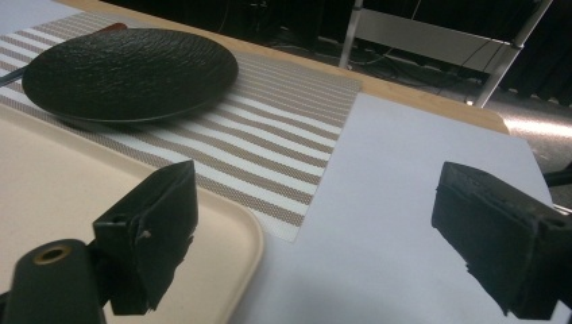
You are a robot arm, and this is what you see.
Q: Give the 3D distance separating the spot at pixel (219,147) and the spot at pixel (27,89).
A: Straight line: 17.8 centimetres.
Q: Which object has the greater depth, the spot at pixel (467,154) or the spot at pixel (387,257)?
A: Probably the spot at pixel (467,154).
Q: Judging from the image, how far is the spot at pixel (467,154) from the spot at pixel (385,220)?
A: Just about 14.5 centimetres.
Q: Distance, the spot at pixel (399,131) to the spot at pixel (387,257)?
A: ~16.1 centimetres
